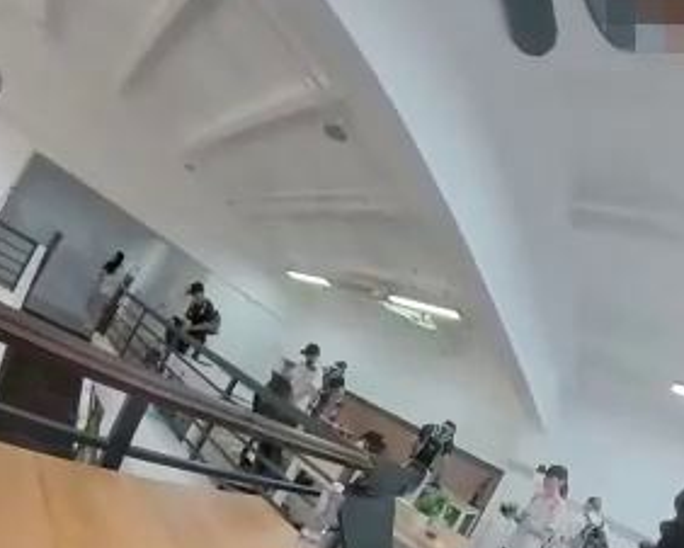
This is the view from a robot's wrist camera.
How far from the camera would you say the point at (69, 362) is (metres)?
0.70 m
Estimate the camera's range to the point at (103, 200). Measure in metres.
4.77 m
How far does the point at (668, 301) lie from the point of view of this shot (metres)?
2.33 m
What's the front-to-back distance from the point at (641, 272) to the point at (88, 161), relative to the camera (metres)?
2.05 m
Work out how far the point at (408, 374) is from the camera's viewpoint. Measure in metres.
4.71 m
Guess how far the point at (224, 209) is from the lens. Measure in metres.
5.72 m
